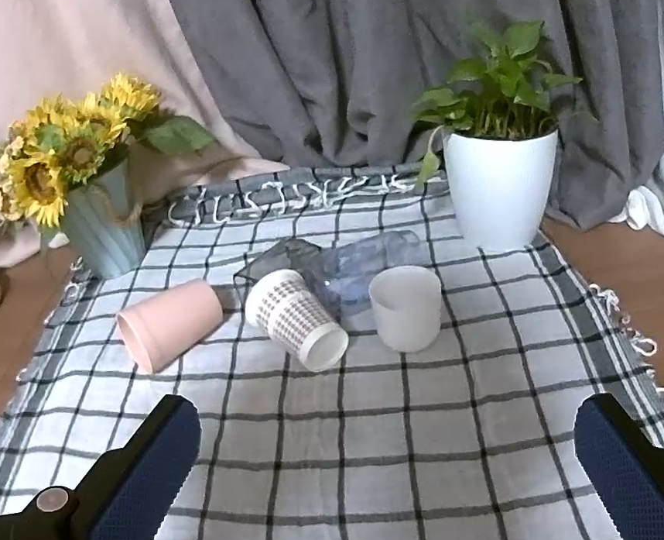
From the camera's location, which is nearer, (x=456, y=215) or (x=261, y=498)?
(x=261, y=498)

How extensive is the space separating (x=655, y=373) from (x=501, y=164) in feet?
0.883

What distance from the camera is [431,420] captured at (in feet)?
1.263

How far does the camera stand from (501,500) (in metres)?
0.311

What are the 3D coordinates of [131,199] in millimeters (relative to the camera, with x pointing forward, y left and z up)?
(631, 287, 98)

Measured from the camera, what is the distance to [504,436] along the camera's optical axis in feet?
1.167

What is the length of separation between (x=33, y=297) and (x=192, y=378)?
0.402 meters

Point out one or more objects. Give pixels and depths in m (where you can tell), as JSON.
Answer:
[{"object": "dark glass", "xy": [275, 260]}, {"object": "checked cloth", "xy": [380, 468], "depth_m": 0.357}, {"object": "clear bluish glass", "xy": [372, 255]}, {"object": "pink cup", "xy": [171, 325], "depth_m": 0.471}, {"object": "patterned paper cup", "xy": [299, 318], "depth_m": 0.442}, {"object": "white plant pot", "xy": [500, 197], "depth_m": 0.510}]

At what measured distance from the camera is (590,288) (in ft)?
1.500

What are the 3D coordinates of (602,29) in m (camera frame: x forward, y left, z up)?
(0.415, -0.291, 0.268)

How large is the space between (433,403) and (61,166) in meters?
0.479

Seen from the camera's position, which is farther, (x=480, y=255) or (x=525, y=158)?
(x=480, y=255)

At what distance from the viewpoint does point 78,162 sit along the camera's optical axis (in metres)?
0.500

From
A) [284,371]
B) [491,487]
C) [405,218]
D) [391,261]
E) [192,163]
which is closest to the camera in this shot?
[491,487]

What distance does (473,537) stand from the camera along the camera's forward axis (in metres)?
0.292

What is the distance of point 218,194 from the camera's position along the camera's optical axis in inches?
28.85

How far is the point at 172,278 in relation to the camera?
0.632m

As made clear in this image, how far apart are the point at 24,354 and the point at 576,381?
0.669 meters
